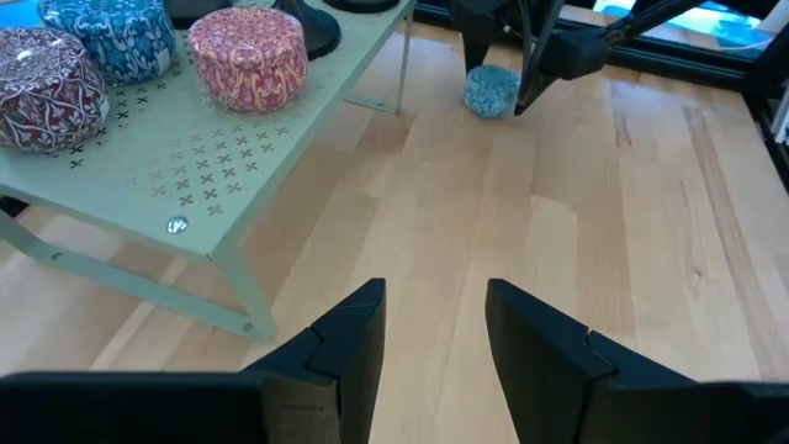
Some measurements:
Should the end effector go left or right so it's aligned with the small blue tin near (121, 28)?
left
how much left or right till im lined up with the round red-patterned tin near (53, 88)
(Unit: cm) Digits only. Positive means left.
16.8
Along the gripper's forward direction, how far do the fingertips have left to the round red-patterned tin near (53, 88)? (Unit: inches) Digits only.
3.7
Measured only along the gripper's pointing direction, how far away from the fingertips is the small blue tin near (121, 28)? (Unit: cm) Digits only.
14.1
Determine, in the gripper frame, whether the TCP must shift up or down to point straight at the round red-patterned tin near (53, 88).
up
